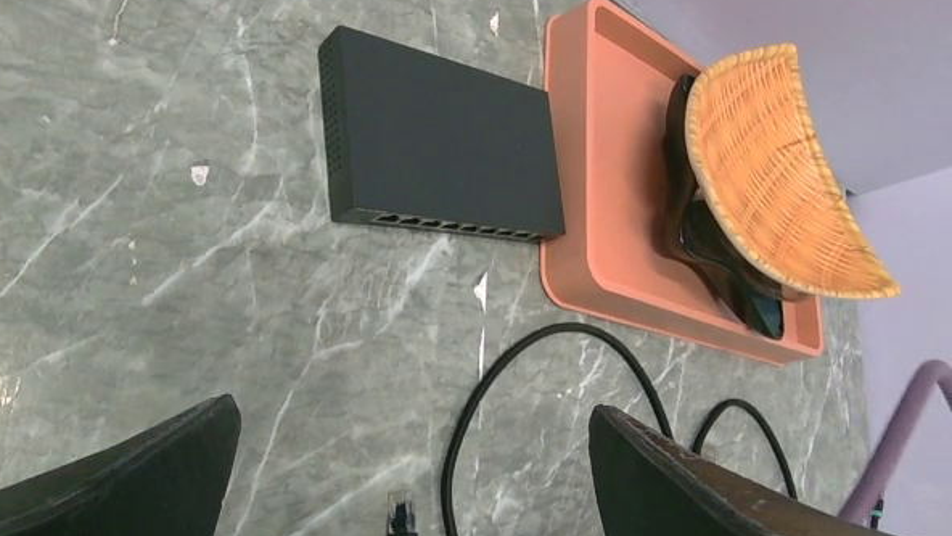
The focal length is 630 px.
<question>Measure the sideways offset of the flat black rectangular box at pixel x=446, y=136 from the jaws. Answer in centimetres.</question>
<answer>right: 0.9 centimetres</answer>
<question>What lateral offset separates the terracotta-coloured tray at pixel x=607, y=176 from the gripper's fingertips, in centimetres?</question>
<answer>right: 12.9 centimetres</answer>
<question>Report the distance the terracotta-coloured tray at pixel x=607, y=176 lies ahead of the fingertips along the gripper's heading. Answer in centimetres.</question>
<answer>around 31.0 centimetres</answer>
<question>find the forward offset of the flat black rectangular box at pixel x=446, y=136 from the fingertips along the tool axis
Answer in centimetres.</question>
<answer>around 23.9 centimetres</answer>
